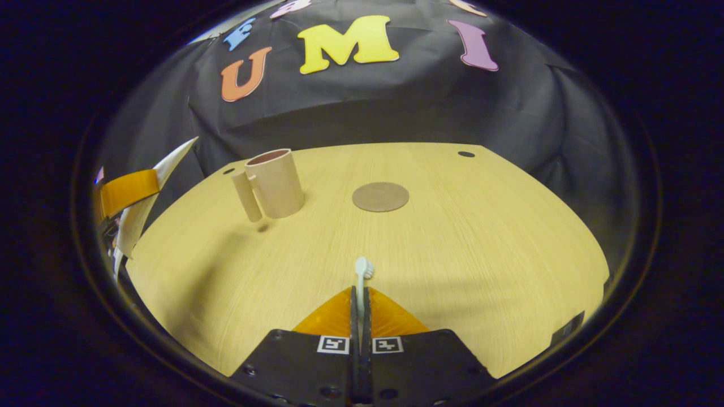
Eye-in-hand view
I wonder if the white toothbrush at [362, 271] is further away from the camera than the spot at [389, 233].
No.
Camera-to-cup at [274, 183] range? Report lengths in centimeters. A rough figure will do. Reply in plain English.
I'd estimate 24 cm.
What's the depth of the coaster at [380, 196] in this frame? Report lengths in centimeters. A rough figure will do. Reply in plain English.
30 cm from the camera.
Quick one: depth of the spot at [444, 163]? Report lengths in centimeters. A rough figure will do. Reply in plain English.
That's 42 cm.
